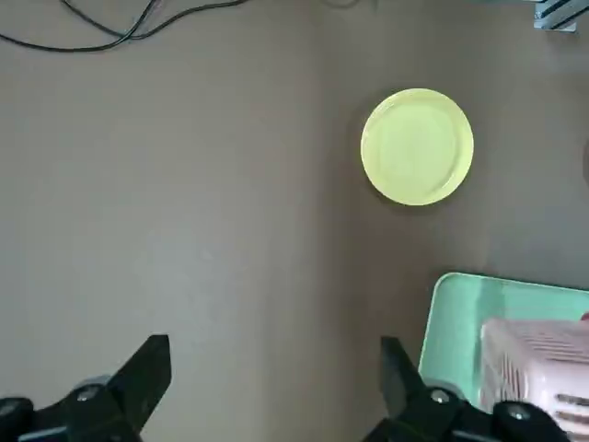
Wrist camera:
Suppose a sheet of paper hides the photo's right half. Would most of the yellow plate at (418,142) be hidden?
=> Yes
If the camera were level and pointing due south, would the green tray at (465,299) be toward the west or east?
=> West
Is the strip of image to the left of the yellow plate at (418,142) wider than the strip to its right?
=> Yes
